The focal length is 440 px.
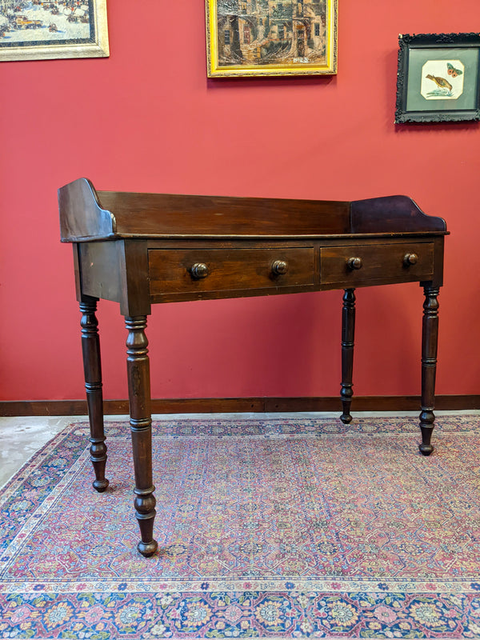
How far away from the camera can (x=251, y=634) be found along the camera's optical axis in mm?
1178

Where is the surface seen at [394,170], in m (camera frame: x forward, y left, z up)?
(2.64, -0.93, 0.90)

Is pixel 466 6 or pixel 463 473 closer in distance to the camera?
pixel 463 473

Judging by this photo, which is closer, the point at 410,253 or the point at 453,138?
the point at 410,253

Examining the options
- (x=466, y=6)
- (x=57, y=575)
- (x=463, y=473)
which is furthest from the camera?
(x=466, y=6)

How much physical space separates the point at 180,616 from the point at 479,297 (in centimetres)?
244

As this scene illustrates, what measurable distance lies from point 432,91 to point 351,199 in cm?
75

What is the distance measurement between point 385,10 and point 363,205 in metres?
1.11

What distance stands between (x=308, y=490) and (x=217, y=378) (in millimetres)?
1062

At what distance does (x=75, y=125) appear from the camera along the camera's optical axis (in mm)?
2594

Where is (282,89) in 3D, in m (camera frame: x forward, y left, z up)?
(2.57, -0.25, 1.35)

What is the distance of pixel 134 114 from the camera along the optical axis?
2.58m

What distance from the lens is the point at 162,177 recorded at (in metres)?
2.62

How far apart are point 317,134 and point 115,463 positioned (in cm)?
215

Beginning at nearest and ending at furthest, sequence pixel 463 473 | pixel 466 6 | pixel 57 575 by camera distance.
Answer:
pixel 57 575 → pixel 463 473 → pixel 466 6

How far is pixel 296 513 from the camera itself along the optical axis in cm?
172

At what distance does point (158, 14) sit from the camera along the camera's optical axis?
251 centimetres

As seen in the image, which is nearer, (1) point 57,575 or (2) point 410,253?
(1) point 57,575

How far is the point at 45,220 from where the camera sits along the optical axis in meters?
2.68

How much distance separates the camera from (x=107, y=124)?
102 inches

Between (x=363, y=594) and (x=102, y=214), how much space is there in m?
1.41

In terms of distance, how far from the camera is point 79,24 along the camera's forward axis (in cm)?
251

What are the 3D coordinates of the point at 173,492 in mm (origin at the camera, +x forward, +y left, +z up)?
(1894, 288, -744)
